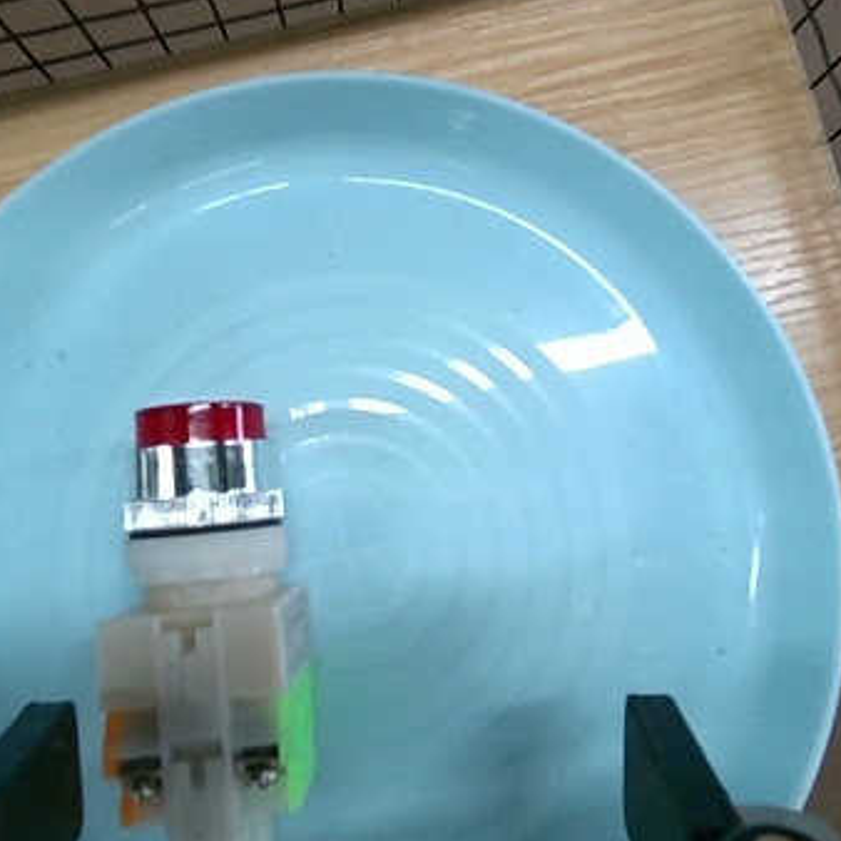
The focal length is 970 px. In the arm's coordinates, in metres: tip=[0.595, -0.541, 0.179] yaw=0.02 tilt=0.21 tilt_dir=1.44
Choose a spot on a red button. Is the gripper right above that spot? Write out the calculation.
Red button: pixel (210, 625)
Going straight down, the gripper lands at: (360, 688)
Gap right in the image ≈ -0.023 m
Gap up in the image ≈ 0.018 m
Image right, in the arm's axes = (cos(yaw), sin(yaw)) = (cos(0.02), sin(0.02)) = (1.000, 0.020)
Image up, in the arm's axes = (-sin(yaw), cos(yaw)) = (-0.020, 1.000)
Move = gap right × image right + gap up × image up = -0.023 × (1.000, 0.020) + 0.018 × (-0.020, 1.000) = (-0.023, 0.018) m
Target = tip + move = (0.595, -0.541) + (-0.023, 0.018) = (0.572, -0.523) m
Length of the move = √((-0.023)² + 0.018²) = 0.029 m
Lined up (within 0.02 m)? 0.029 ≥ 0.02, so no
